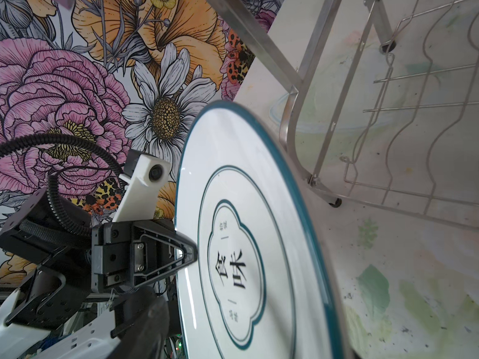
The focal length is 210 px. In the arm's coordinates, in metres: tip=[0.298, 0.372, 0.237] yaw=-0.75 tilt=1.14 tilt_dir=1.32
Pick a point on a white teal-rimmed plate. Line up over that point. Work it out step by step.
White teal-rimmed plate: at (259, 297)
Spot straight below the gripper: (269, 303)
Offset right in the picture ≈ -0.011 m
Offset up in the picture ≈ 0.002 m
Picture right, in the arm's axes = (cos(yaw), sin(yaw)) = (cos(-0.75), sin(-0.75)) = (0.732, -0.682)
Picture up, in the arm's axes = (-sin(yaw), cos(yaw)) = (0.682, 0.732)
Move = offset right · picture right + offset up · picture up = -0.011 · (0.732, -0.682) + 0.002 · (0.682, 0.732) = (-0.007, 0.009) m
New position = tip + move = (0.298, 0.372) + (-0.007, 0.009) = (0.291, 0.381) m
Distance to move = √((-0.007)² + 0.009²) = 0.011 m
Already lined up (within 0.02 m)? 0.011 < 0.02, so yes
